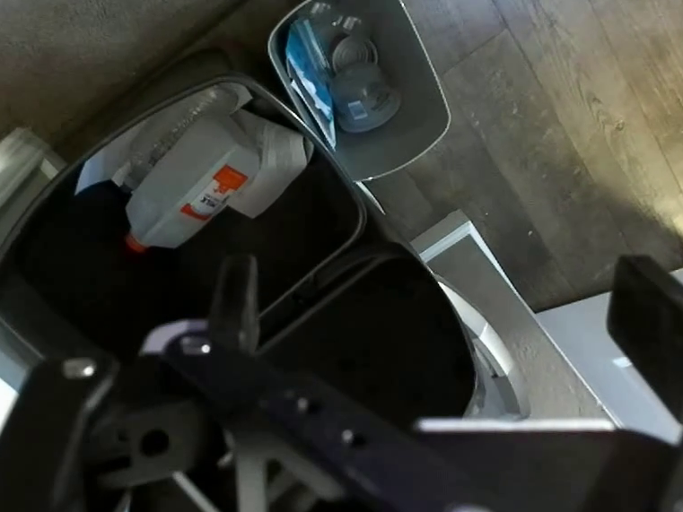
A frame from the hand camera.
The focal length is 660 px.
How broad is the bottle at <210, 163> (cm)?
about 11.9 centimeters
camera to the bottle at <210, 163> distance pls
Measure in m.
about 0.985 meters
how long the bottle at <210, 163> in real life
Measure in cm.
about 25.9 centimeters
